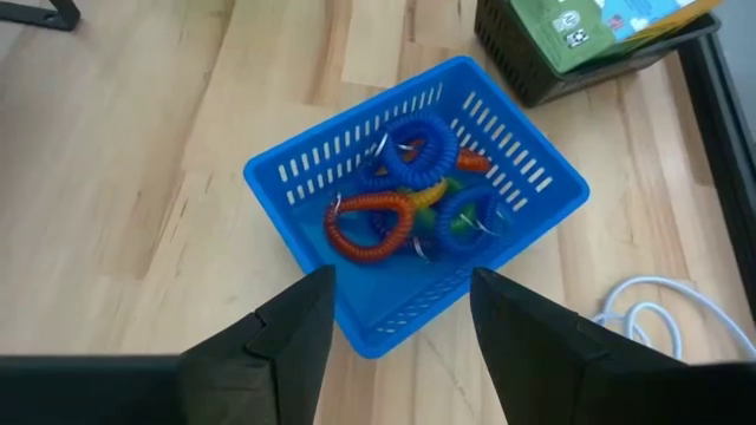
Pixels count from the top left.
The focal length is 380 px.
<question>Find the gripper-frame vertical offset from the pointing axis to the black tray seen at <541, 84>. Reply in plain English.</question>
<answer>For the arm to point straight at the black tray seen at <541, 84>, its up/down shift in the gripper's own frame is 4.7 cm up.</answer>
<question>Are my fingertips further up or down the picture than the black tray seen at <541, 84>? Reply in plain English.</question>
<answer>In the picture, the fingertips appear further down.</answer>
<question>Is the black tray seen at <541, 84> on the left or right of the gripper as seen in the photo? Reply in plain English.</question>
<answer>Aligning the TCP with the black tray seen at <541, 84> requires a shift to the right.</answer>
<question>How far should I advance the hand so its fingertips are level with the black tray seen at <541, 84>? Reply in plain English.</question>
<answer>The black tray seen at <541, 84> lies ahead of the gripper tips, along the gripper axis, by 18.3 cm.</answer>
